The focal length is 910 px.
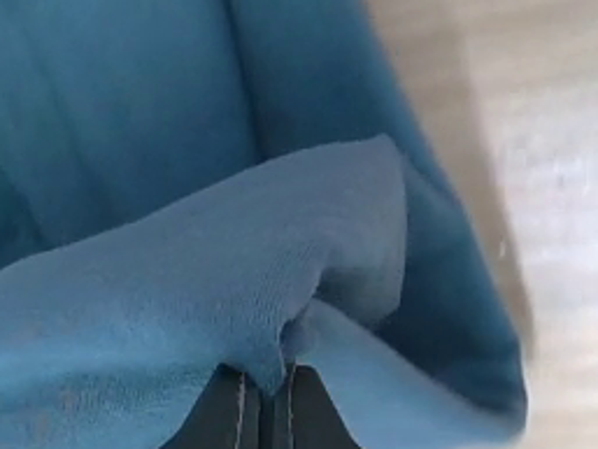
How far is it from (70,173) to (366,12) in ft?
0.360

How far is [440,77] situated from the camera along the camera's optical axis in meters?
0.265

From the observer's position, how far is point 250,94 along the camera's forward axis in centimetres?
27.5

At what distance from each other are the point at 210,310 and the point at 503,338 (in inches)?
6.00

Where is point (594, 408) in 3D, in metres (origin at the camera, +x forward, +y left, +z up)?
(0.289, -0.094, -0.059)

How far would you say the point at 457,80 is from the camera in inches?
10.40

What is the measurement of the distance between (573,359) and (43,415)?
17.8cm

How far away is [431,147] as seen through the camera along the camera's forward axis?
0.274 m

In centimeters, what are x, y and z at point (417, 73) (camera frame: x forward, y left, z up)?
(26.7, -3.4, 4.3)

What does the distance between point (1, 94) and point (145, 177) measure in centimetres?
5.5

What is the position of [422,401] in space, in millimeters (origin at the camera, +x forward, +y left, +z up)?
(231, -31, -45)

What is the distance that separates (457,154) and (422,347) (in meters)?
0.061

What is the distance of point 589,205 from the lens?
0.266 metres

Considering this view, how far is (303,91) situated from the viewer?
27.0cm

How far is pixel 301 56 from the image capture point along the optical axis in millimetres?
267

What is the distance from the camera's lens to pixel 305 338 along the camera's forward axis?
144 mm

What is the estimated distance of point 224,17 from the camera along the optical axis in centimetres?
26.8
